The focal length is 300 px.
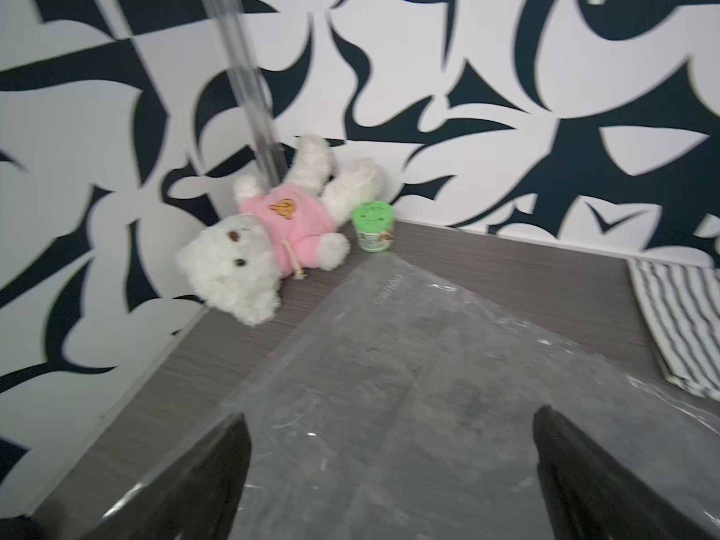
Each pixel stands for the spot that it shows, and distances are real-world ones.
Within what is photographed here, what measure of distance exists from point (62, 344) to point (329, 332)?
302 millimetres

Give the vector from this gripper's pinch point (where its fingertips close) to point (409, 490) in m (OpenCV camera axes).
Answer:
(0.037, 0.138, 0.178)

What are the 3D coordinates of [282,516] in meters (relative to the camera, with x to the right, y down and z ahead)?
(-0.066, 0.201, 0.276)

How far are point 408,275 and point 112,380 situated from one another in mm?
415

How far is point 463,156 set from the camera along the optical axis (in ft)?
1.52

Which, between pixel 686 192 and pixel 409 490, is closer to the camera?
pixel 409 490

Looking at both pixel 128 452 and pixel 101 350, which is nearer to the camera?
pixel 128 452

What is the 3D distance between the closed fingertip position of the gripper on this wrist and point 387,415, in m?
0.24

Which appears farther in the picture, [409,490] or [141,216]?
[141,216]

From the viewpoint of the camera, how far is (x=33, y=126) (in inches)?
12.76

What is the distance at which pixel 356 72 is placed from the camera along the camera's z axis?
441mm

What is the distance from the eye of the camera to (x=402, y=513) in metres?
0.26

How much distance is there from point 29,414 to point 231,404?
213 millimetres

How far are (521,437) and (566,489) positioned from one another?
253 millimetres

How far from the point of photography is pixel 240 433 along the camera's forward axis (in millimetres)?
99

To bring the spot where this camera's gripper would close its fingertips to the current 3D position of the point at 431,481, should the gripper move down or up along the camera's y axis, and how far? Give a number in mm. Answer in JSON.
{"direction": "down", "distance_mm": 132}

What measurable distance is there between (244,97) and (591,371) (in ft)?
2.01

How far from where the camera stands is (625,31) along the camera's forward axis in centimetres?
30.8

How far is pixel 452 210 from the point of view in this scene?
20.77 inches

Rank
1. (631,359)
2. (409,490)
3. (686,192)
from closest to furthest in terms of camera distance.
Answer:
(409,490)
(631,359)
(686,192)

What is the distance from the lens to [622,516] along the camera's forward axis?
0.06 metres

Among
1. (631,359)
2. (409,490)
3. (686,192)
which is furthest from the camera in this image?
(686,192)

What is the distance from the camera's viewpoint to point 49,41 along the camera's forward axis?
0.32 meters

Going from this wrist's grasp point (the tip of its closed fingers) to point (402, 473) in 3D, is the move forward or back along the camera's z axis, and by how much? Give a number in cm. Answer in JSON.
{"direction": "forward", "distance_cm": 18.7}

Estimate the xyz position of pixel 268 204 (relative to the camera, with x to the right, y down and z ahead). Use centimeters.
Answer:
(-13.0, -8.9, 44.8)

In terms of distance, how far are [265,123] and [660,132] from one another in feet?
1.92

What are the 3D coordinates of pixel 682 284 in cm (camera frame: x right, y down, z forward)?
(46.3, 2.0, 39.3)
